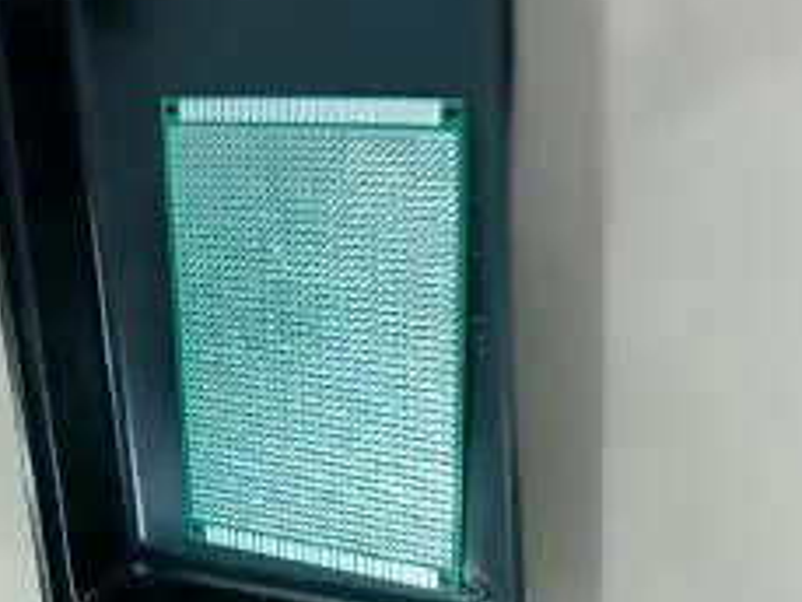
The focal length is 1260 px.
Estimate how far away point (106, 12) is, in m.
0.30
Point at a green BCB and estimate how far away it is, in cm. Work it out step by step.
Position in the image: (316, 341)
Edge pixels: (315, 99), (315, 565)
Span in pixels = 565 − 99 = 466 px
Physical span ≈ 11.8 cm
Distance = focal length × physical span / span in pixels = 1260 × 11.8 / 466 = 31.9 cm
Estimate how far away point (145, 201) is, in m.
0.31
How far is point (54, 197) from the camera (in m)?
0.31
